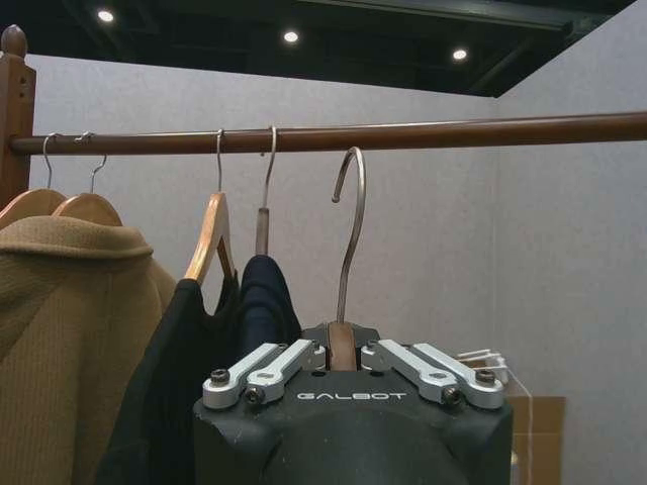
Between the surface at (428, 281) and the surface at (142, 34), the lens is nearest to the surface at (428, 281).
Looking at the surface at (489, 156) and the surface at (340, 98), the camera sits closer to the surface at (489, 156).
The distance separating the surface at (142, 34) and the surface at (340, 98) is roughly 3.90 m.
From the lens, the surface at (630, 203) is about 1.06 m away.
